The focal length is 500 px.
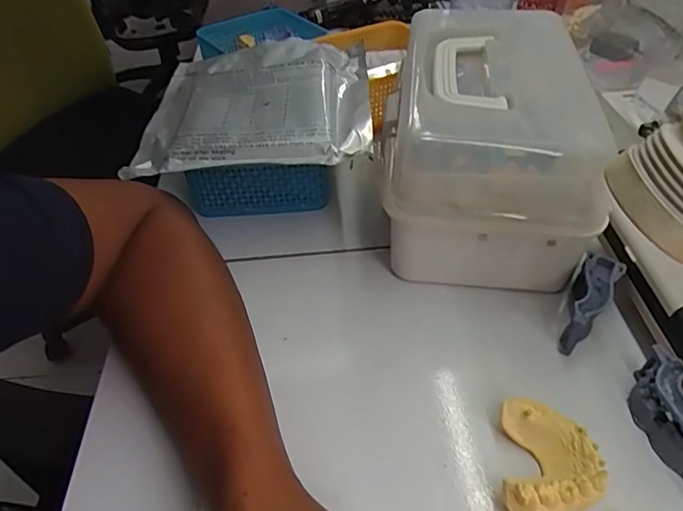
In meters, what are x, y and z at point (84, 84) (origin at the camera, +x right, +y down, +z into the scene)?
(-0.534, -0.356, 1.048)

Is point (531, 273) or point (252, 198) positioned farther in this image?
point (252, 198)

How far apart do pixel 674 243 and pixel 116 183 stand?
0.331 meters

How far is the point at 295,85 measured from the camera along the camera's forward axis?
0.458 meters

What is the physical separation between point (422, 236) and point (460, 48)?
0.612 ft

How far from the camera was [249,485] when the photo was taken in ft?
0.790

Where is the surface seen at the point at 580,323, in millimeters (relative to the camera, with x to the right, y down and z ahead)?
(158, 45, 334)

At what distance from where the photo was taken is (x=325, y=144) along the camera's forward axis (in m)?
0.401

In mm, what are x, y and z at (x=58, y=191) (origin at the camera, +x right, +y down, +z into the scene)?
(-171, -39, 305)

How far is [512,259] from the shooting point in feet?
1.215

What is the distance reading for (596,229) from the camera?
34.5cm

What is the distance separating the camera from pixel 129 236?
0.332 meters

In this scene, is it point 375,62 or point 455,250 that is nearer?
point 455,250

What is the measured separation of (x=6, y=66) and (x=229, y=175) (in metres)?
0.956

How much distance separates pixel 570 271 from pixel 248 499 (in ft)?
0.912

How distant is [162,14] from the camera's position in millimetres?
1336

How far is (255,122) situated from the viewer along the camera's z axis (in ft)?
1.387

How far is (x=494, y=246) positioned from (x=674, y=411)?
0.147 metres

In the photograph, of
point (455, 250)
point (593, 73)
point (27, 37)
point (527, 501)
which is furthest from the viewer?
point (27, 37)

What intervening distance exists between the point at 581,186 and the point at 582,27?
36.0 cm

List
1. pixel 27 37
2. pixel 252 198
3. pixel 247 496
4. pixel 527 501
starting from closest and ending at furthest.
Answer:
pixel 247 496
pixel 527 501
pixel 252 198
pixel 27 37

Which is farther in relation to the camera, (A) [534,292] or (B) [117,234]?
(A) [534,292]

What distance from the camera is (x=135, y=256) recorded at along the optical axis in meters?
0.329
